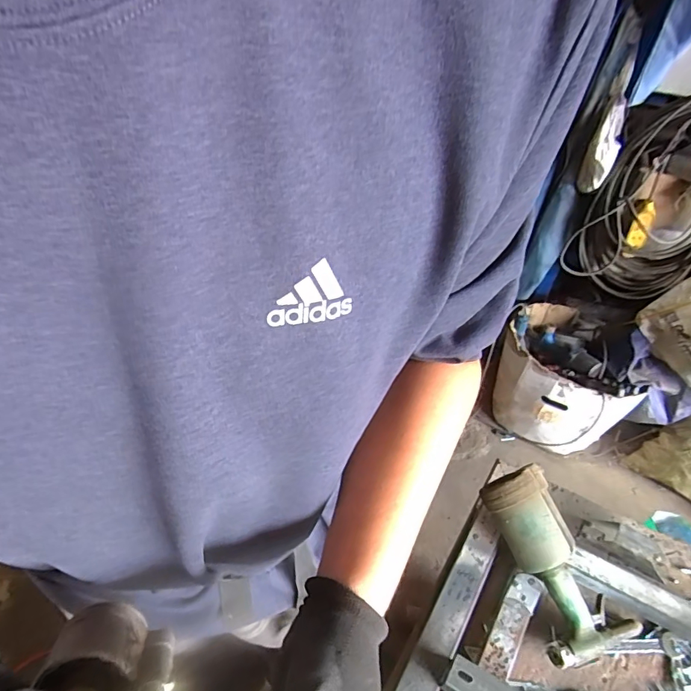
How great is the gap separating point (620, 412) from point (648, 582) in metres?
0.97

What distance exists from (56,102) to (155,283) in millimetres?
60

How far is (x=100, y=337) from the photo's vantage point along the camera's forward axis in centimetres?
19.6

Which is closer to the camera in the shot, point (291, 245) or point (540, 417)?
point (291, 245)

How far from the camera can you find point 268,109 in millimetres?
177

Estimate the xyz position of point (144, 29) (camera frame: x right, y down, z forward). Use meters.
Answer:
(-0.059, -0.090, 0.151)

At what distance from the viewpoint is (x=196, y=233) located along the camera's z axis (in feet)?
0.60

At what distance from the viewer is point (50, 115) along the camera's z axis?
153 mm

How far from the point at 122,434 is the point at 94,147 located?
135mm

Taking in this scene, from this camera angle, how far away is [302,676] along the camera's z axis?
0.25 meters

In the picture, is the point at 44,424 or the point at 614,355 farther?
the point at 614,355

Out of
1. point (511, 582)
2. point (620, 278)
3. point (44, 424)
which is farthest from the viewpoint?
point (620, 278)

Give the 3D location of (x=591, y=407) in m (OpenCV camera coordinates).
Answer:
(0.778, 0.206, 1.483)

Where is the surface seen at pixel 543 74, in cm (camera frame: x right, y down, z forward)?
(8.8, -11.8, 23.0)

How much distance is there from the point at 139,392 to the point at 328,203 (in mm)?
117

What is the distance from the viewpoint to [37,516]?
0.25m

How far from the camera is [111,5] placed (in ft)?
0.48

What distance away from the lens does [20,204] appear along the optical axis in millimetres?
162

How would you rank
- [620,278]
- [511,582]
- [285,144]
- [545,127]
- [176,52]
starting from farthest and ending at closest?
[620,278] > [511,582] > [545,127] > [285,144] > [176,52]

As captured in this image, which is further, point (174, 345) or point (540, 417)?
point (540, 417)

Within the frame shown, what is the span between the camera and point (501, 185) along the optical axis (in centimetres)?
24.8

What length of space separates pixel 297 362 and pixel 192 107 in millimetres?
112

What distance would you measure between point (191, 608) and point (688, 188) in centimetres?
160.9
